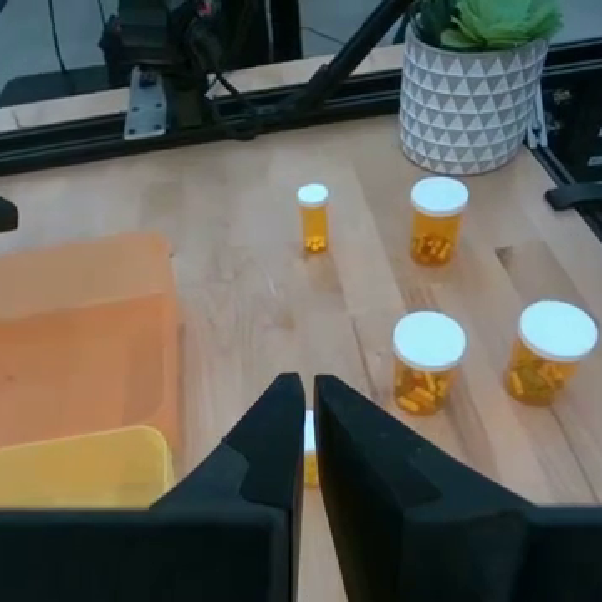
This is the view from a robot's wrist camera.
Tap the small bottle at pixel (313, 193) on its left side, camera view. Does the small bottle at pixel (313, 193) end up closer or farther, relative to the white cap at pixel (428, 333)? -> closer
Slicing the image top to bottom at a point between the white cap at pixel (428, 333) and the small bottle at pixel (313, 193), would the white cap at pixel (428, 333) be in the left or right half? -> right
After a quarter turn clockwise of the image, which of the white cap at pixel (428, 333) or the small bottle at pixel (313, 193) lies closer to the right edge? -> the small bottle
